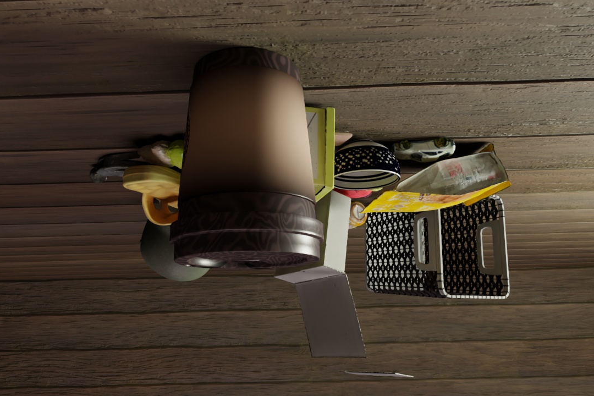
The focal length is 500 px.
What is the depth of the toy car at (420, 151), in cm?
85.3
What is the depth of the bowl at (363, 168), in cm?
84.5
